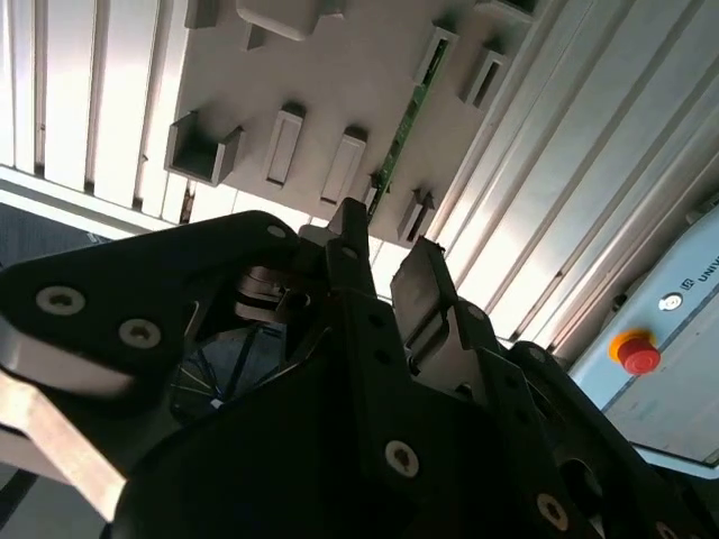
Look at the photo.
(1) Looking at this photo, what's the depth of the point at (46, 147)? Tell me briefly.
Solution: 0.35 m from the camera.
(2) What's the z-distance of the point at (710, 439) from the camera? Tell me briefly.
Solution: About 0.44 m.
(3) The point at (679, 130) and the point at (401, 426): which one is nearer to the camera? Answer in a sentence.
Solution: Pretty sure it's the point at (401, 426).
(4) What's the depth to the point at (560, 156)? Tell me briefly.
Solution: 0.33 m from the camera.
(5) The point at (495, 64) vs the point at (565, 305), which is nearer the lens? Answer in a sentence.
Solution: The nearer one is the point at (495, 64).
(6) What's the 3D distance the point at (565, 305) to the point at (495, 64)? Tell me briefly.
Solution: Estimated: 0.23 m.
